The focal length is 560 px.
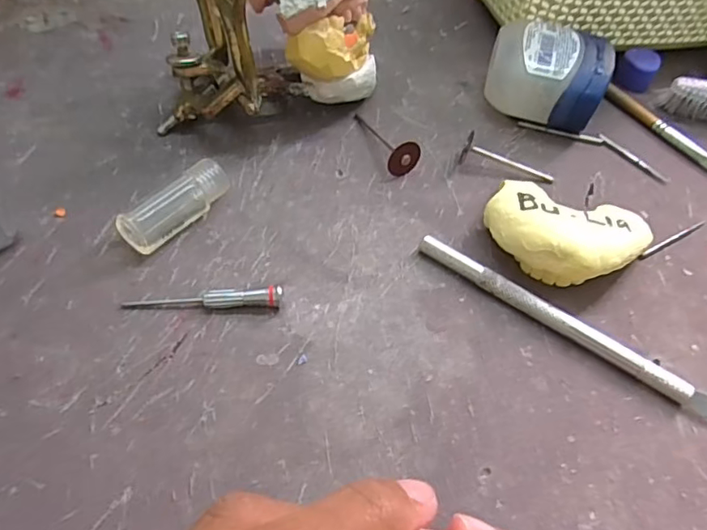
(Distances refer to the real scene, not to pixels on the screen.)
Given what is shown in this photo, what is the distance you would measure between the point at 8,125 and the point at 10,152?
0.062ft

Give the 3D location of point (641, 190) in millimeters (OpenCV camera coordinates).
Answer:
(141, -36, 274)

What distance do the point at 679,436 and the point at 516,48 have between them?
0.621 ft

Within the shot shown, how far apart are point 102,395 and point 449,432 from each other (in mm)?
121

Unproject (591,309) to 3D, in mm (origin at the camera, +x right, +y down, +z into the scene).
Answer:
(98, 18, 232)

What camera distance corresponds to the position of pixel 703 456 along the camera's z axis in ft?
0.654

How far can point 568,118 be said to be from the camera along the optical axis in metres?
0.276

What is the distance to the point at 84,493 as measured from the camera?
0.584ft

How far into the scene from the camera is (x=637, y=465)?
19.6cm

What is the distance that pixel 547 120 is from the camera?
283 millimetres

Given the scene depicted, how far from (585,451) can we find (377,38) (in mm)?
249

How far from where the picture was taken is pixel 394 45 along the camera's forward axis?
32.7 centimetres

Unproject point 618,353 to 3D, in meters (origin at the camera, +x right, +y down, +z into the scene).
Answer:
(0.101, 0.034, 0.213)

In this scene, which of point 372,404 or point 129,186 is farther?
point 129,186

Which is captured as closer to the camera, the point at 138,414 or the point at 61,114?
the point at 138,414

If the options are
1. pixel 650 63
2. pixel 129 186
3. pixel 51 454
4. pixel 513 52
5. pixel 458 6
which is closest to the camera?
pixel 51 454

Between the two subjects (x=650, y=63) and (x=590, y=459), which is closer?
(x=590, y=459)

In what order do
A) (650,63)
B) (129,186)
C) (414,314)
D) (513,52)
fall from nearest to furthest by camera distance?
(414,314) < (129,186) < (513,52) < (650,63)

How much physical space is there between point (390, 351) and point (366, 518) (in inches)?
4.12

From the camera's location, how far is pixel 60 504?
176 mm

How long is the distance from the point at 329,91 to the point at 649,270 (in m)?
0.167

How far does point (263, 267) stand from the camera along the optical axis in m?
0.232

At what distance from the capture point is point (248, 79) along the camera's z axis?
0.810ft
